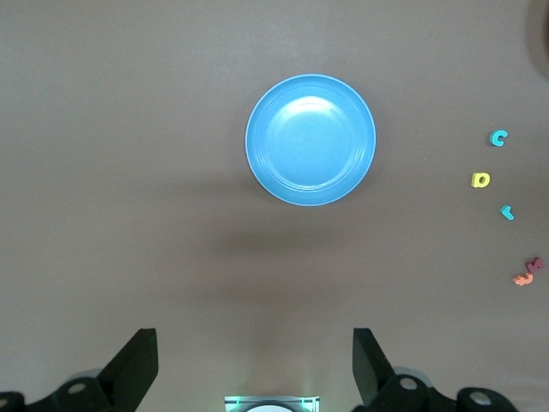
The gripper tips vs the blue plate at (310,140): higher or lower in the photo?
lower
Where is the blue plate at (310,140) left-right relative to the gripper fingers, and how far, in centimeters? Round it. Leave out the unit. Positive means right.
6
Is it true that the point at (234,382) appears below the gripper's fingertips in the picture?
yes
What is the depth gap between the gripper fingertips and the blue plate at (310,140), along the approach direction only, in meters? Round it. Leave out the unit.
0.37
